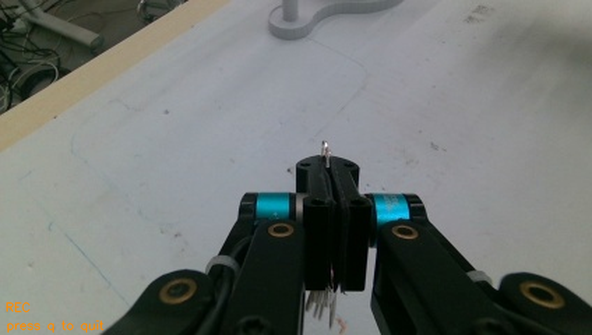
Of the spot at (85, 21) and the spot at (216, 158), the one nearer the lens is the spot at (216, 158).
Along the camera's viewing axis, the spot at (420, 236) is 7.0 cm out.
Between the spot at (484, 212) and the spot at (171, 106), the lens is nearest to the spot at (484, 212).
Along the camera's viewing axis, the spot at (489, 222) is 26.0 cm out.
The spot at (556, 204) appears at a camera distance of 26.7 cm.
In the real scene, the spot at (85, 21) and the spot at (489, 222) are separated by 186.8 cm, point to point.
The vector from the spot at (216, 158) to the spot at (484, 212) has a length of 25.1 cm.
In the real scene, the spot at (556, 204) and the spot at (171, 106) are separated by 38.9 cm, point to point.
